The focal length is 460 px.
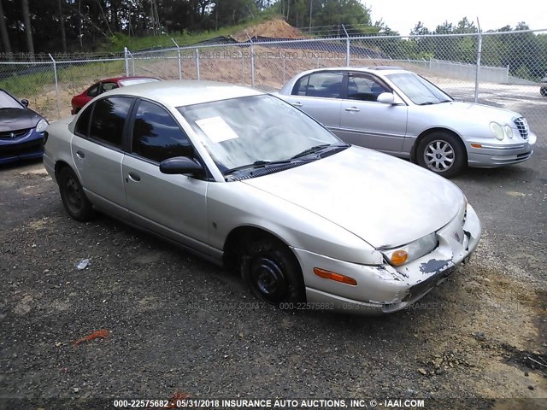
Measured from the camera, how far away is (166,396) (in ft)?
8.54

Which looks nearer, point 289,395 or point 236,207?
point 289,395

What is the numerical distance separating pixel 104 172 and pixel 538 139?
8.35 meters

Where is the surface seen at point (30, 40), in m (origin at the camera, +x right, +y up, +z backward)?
(-16.57, 11.21, -31.52)

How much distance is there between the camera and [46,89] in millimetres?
20312

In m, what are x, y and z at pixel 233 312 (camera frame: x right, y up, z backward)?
(-0.29, -0.79, -3.40)

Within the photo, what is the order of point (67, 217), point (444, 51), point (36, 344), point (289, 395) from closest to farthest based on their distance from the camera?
1. point (289, 395)
2. point (36, 344)
3. point (67, 217)
4. point (444, 51)

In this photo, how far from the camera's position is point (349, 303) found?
9.52 ft

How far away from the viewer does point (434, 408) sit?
97.2 inches

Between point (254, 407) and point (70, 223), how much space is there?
11.8 ft

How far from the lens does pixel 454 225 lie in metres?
3.25

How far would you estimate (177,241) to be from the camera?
12.9ft

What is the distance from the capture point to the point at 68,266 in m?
4.21

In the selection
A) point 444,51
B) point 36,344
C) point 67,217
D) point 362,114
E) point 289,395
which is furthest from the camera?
point 444,51

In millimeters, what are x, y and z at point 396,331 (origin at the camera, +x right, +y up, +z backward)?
(830, -859, -3129)

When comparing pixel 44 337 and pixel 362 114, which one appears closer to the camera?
pixel 44 337

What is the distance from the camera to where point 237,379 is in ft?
8.93

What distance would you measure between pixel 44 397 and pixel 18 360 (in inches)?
18.8

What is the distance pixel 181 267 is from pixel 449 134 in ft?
14.5

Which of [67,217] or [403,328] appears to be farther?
[67,217]

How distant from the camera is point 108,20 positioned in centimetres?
4909

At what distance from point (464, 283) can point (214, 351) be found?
6.83 ft

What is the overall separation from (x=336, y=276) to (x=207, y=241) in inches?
47.1
